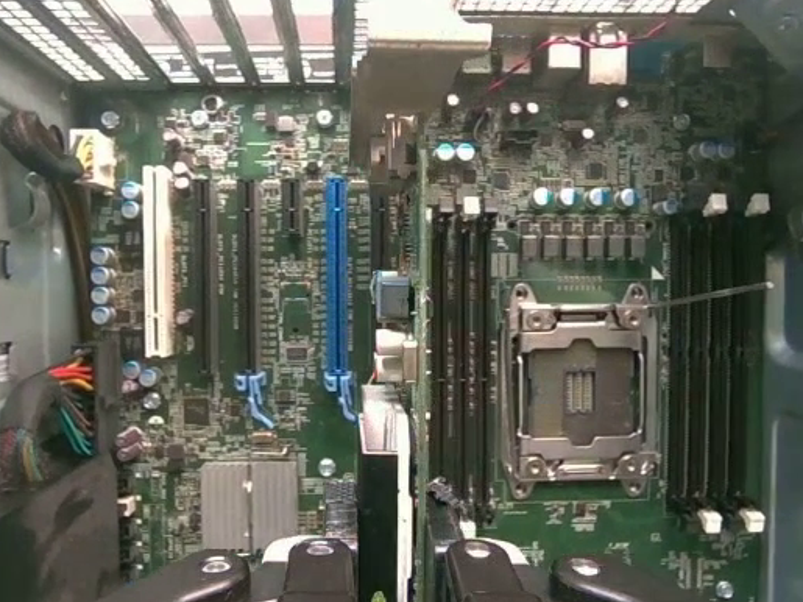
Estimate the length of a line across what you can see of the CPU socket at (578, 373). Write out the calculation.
True size ≈ 8.4 cm
Edge pixels: (578, 304), (580, 480)
Apparent size = √((580 − 578)² + (480 − 304)²) = 176 px
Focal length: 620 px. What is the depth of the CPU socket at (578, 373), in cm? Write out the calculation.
Depth = focal length × true size ÷ apparent size = 620 × 8.4 ÷ 176 = 29.6 cm
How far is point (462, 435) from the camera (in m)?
0.291
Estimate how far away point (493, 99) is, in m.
0.285
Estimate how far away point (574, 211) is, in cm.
29.1
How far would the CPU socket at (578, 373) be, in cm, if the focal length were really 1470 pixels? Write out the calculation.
Depth = focal length × true size ÷ apparent size = 1470 × 8.4 ÷ 176 = 70.2 cm
